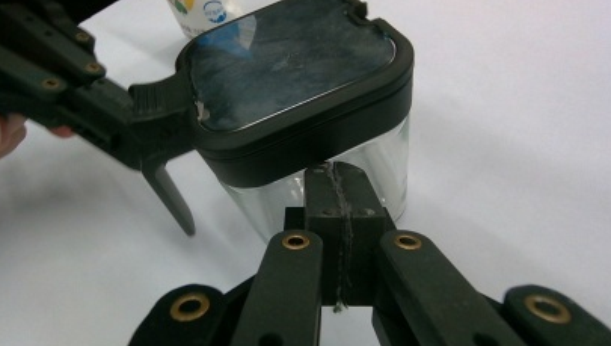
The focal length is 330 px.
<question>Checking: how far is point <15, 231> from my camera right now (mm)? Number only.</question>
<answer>213</answer>
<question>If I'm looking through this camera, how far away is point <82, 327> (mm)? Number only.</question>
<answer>161</answer>
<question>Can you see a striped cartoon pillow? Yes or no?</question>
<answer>No.</answer>
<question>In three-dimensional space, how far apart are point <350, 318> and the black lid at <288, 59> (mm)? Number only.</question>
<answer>105</answer>
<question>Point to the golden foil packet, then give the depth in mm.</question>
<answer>No golden foil packet in view.</answer>
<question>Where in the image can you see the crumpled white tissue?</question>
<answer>Crumpled white tissue not found.</answer>
